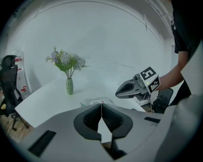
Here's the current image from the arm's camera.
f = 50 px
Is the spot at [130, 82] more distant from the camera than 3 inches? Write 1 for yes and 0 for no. 1
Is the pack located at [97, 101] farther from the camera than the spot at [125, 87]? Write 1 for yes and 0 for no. 1
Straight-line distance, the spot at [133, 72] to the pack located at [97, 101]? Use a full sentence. The estimated distance from the pack located at [97, 101] to the spot at [133, 72] is 31.8 inches.
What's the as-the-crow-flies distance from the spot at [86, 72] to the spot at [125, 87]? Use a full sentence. Going straight from the spot at [86, 72] to the spot at [125, 87] covers 21.0 inches.
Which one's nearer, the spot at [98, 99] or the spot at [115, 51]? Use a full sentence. Of the spot at [98, 99] and the spot at [115, 51], the camera is closer to the spot at [98, 99].
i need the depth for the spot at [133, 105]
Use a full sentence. Measured from the camera, the spot at [133, 105] is 13.3 inches away.
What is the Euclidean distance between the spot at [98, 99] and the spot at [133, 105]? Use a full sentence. A string stretched from the spot at [98, 99] to the spot at [133, 105] would measure 12.0 inches.
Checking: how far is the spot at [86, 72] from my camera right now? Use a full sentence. In this image, the depth of the spot at [86, 72] is roughly 24.5 inches.
